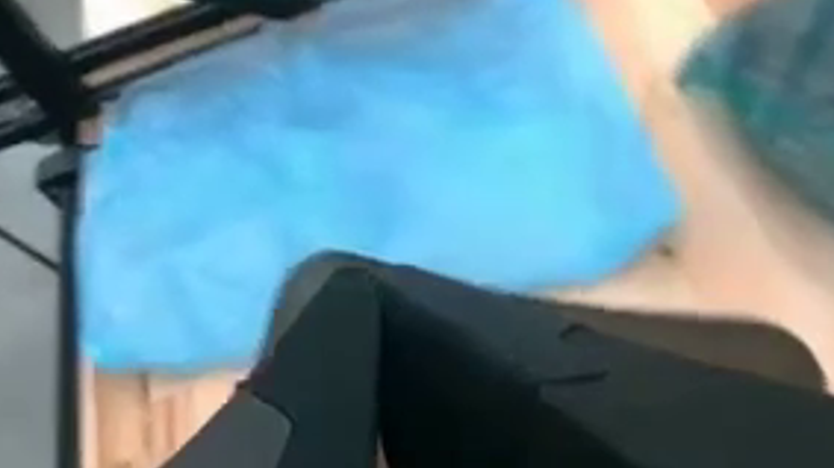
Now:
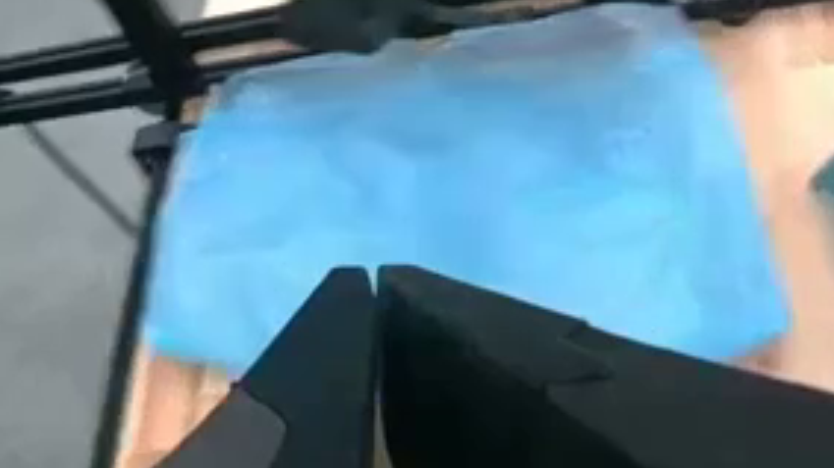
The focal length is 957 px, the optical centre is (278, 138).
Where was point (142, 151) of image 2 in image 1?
[47, 182]
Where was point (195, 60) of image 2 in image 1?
[84, 82]
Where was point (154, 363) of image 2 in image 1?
[99, 380]
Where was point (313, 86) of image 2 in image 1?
[205, 84]
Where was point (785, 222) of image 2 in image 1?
[660, 120]
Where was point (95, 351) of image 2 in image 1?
[40, 401]
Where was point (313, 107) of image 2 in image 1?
[208, 104]
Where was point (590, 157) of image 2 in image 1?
[476, 97]
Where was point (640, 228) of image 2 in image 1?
[534, 152]
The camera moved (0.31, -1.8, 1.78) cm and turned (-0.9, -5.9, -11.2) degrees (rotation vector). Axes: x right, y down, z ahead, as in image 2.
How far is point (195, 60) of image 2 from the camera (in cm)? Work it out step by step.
In image 1: (84, 82)
Lens distortion: small
Without the rotation = (84, 82) rotated by (0.9, 5.9, 11.2) degrees = (200, 41)
Shift in y = 41 - 60 = -19 px
Pixels from centre = 41 - 138 = -97 px
Depth = (focal length * move down - pixels from centre * move ahead) / shift = (957 * (-1.8) - (-97) * 1.78) / (-19) = (-1722.6 - (-172.66)) / (-19) = -1549.94 / (-19) = 81.6 cm
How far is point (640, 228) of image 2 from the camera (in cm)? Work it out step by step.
In image 1: (534, 152)
Lens distortion: small
Without the rotation = (534, 152) rotated by (0.9, 5.9, 11.2) degrees = (636, 198)
Shift in y = 198 - 228 = -30 px
Pixels from centre = 198 - 138 = 60 px
Depth = (focal length * move down - pixels from centre * move ahead) / shift = (957 * (-1.8) - 60 * 1.78) / (-30) = (-1722.6 - 106.8) / (-30) = -1829.4 / (-30) = 61.0 cm
